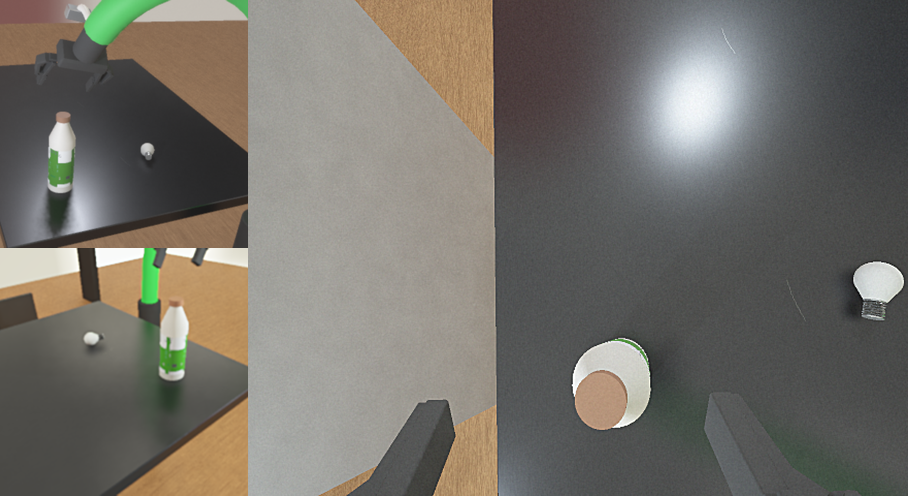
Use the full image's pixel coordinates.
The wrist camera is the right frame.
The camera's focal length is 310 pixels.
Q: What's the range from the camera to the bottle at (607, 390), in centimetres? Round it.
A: Its depth is about 18 cm.
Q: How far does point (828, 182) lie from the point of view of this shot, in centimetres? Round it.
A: 36 cm, roughly.
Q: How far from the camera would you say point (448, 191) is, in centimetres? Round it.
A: Depth: 97 cm.
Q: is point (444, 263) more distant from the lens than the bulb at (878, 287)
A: yes
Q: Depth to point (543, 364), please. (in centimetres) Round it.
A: Around 37 cm.
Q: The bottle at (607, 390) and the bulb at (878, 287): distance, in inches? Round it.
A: That's roughly 12 in.
